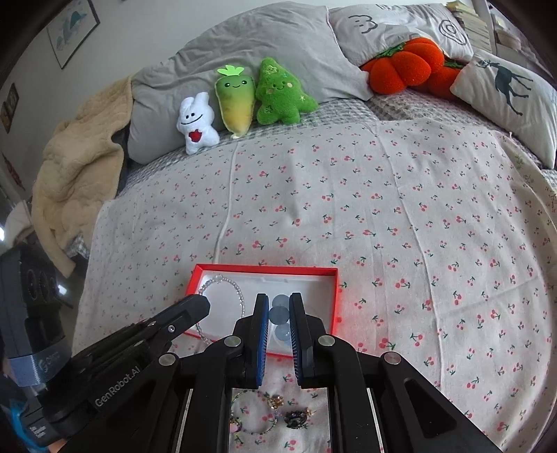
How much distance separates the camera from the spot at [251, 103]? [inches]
About 19.3 in from the camera.
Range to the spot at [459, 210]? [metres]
Roughly 0.245 m from the viewpoint.
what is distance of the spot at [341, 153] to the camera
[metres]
I'd estimate 0.347 m.
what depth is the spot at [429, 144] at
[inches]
About 11.9 in.
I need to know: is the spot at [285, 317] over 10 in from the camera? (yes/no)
no
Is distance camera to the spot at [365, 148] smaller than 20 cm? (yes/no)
no
